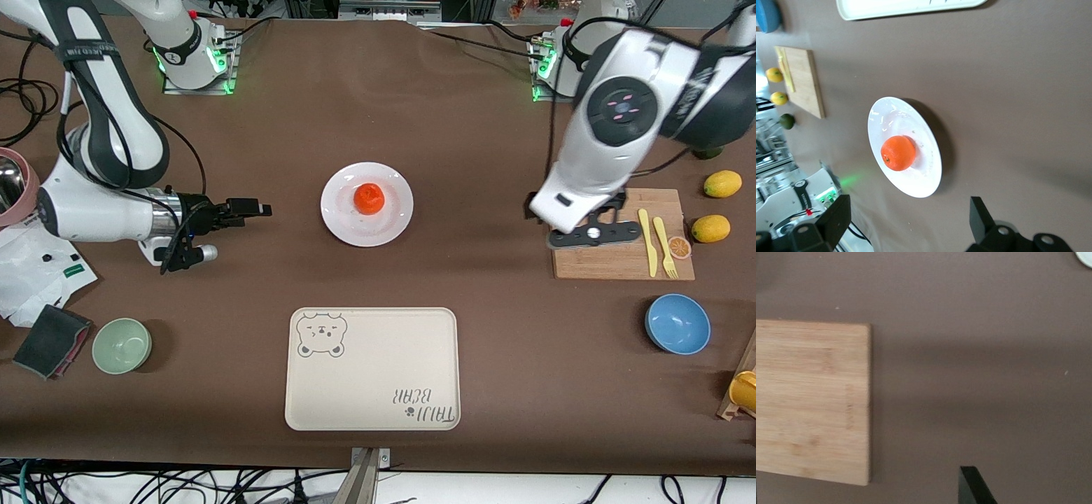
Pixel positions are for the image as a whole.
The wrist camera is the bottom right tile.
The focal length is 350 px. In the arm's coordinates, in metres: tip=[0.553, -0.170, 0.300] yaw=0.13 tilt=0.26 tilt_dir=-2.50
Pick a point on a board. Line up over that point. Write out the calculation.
Board: pixel (789, 393)
Going straight down, the gripper lands at: (924, 340)
Gap right in the image ~ -0.194 m
Gap up in the image ~ -0.080 m
Image right, in the arm's axes = (cos(yaw), sin(yaw)) = (cos(0.13), sin(0.13)) = (0.992, 0.130)
Image up, in the arm's axes = (-sin(yaw), cos(yaw)) = (-0.130, 0.992)
Move = gap right * image right + gap up * image up = -0.194 * (0.992, 0.130) + (-0.080) * (-0.130, 0.992) = (-0.182, -0.105) m
Target = tip + move = (0.553, -0.170) + (-0.182, -0.105) = (0.371, -0.275) m
Length of the move = sqrt((-0.182)**2 + (-0.105)**2) = 0.210 m
Already lined up (within 0.02 m)? 0.210 >= 0.02, so no
